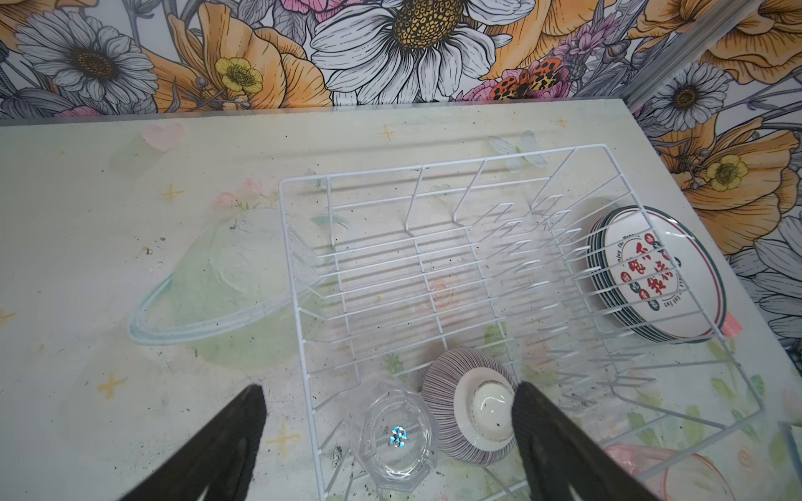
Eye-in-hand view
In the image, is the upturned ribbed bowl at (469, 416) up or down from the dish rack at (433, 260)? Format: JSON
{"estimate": "down"}
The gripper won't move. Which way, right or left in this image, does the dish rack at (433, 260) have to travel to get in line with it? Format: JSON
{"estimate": "left"}
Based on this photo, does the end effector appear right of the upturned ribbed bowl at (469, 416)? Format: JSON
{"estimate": false}
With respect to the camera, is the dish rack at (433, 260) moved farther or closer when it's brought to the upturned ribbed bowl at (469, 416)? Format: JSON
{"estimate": "closer"}
